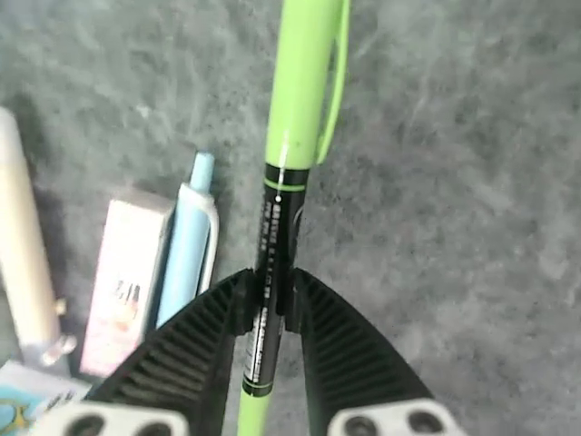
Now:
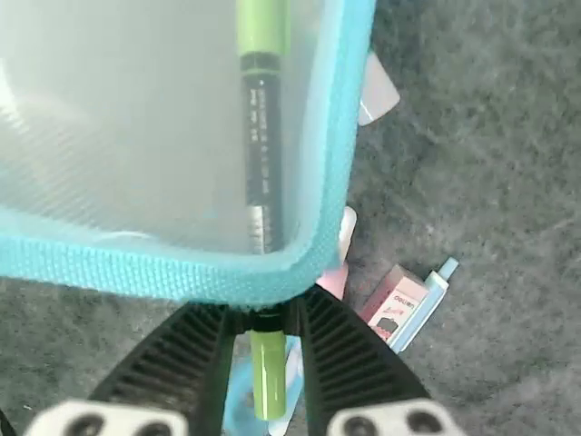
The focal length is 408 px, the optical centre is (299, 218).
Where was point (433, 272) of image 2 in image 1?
[184, 187]
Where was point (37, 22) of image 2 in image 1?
out of view
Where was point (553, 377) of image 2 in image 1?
[453, 314]
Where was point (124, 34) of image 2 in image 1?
out of view
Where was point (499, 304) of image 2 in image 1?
[320, 215]
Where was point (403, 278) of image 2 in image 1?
[110, 202]
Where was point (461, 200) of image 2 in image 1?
[176, 47]
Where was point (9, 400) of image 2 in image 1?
out of view
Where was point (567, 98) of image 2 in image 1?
out of view
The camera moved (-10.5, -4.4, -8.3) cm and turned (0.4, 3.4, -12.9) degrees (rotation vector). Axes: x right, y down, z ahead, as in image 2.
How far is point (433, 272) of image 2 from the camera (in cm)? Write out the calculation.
Same point in image 1: (184, 187)
Lens distortion: small
Corrected for the turn = (184, 187) rotated by (-0.4, -3.4, 12.9) degrees = (167, 161)
Parallax in x = 167 - 433 = -266 px
Pixels from centre = 167 - 299 = -132 px
Depth = (focal length * move right - pixels from centre * move ahead) / parallax = (408 * (-10.5) - (-132) * (-8.3)) / (-266) = (-4284 - 1095.6) / (-266) = -5379.6 / (-266) = 20.2 cm
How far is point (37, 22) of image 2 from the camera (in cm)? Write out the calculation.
Same point in image 1: out of view, so can't triangulate
Estimated depth ≈ 14.0 cm
